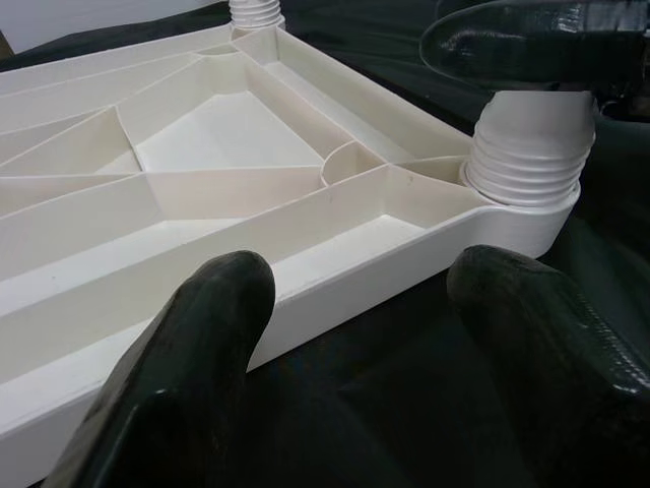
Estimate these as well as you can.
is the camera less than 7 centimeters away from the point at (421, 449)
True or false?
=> false
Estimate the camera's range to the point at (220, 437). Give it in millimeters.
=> 68 millimeters
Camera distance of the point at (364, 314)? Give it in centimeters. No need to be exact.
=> 18 centimeters
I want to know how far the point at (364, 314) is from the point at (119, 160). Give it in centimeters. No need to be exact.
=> 20 centimeters
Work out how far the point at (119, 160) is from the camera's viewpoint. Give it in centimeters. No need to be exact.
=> 27 centimeters
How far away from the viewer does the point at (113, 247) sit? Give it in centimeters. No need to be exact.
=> 21 centimeters
